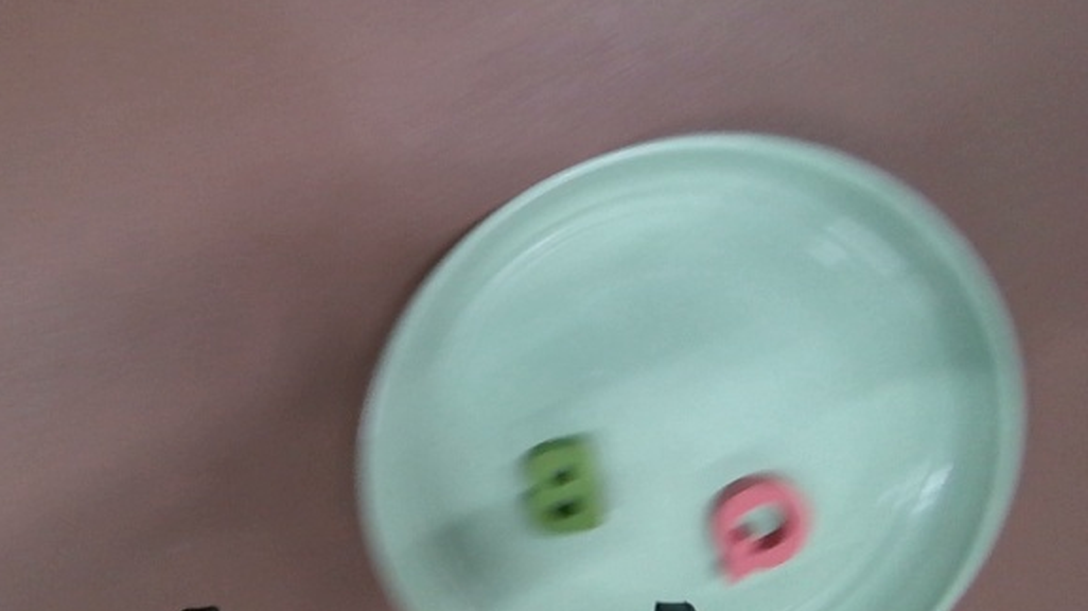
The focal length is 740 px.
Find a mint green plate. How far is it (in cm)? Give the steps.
Location: (723, 305)
Opposite edges: (363, 517), (1017, 353)
Size in the image = sqrt((1017 - 363)**2 + (517 - 353)**2) = 674 px
Real size ~ 19.9 cm
Depth = focal length * real size / size in the image = 740 * 19.9 / 674 = 21.8 cm
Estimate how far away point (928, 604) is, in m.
0.238
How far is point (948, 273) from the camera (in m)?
0.210
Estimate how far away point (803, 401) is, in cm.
24.1
